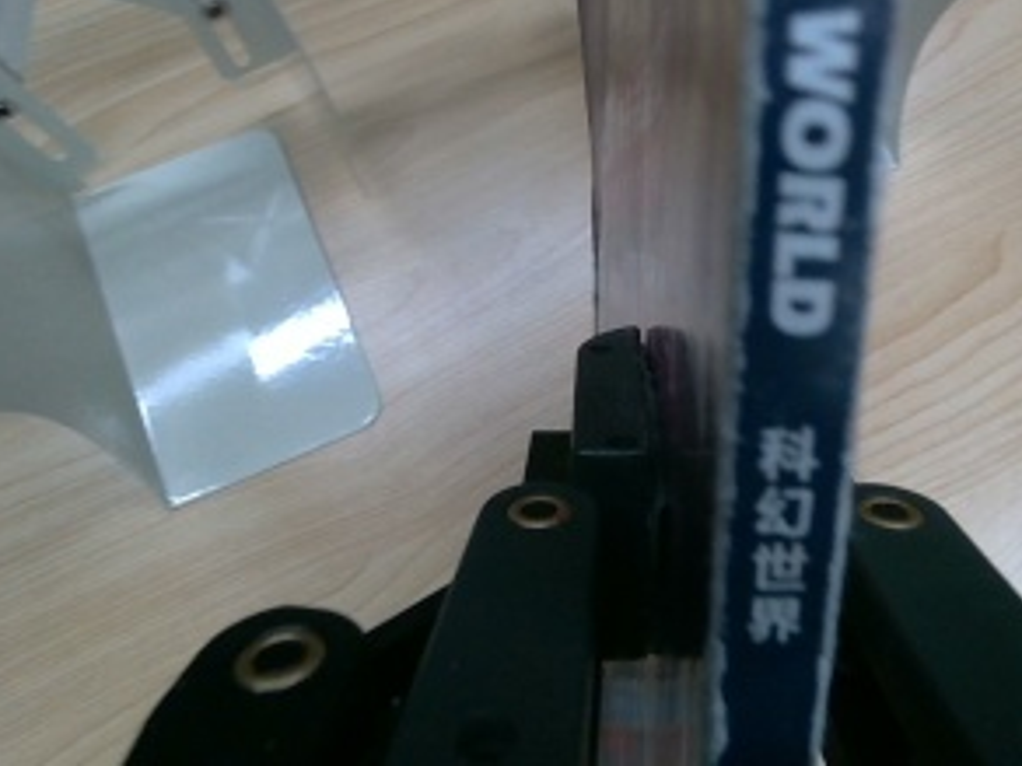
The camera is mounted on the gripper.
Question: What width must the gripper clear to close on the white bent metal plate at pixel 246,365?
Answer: 81mm

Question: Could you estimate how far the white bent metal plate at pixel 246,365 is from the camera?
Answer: 292mm

